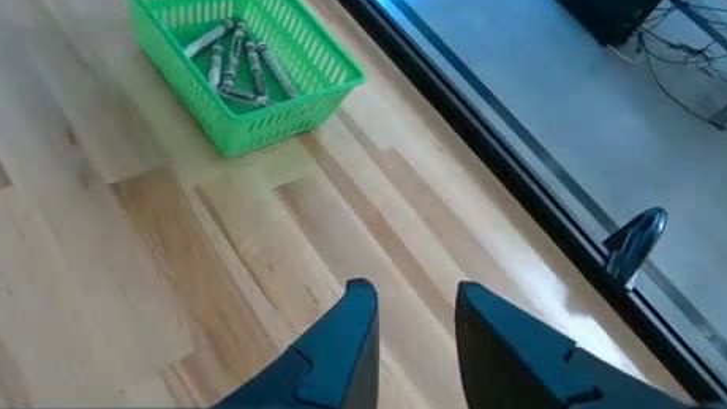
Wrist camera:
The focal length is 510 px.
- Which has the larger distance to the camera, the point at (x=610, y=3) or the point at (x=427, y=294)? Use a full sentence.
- Of the point at (x=610, y=3) and the point at (x=427, y=294), the more remote from the camera is the point at (x=610, y=3).
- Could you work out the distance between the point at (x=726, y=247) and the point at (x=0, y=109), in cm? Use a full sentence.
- The distance separating the point at (x=726, y=247) and the point at (x=0, y=109) is roughly 241.7 centimetres.
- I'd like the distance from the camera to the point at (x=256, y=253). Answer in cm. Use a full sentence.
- The range from the camera to the point at (x=256, y=253) is 32.2 centimetres.
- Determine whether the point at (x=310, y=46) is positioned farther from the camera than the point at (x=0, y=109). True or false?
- true
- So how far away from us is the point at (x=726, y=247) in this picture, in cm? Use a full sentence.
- From the viewpoint of this photo, the point at (x=726, y=247) is 202.6 centimetres away.
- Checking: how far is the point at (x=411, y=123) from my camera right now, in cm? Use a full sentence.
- The point at (x=411, y=123) lies at roughly 44.3 centimetres from the camera.
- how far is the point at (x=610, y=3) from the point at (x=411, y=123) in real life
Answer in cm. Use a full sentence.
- The point at (x=411, y=123) and the point at (x=610, y=3) are 262.2 centimetres apart.
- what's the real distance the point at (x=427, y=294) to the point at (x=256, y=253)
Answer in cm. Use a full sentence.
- As the crow flies, the point at (x=427, y=294) to the point at (x=256, y=253) is 11.7 centimetres.
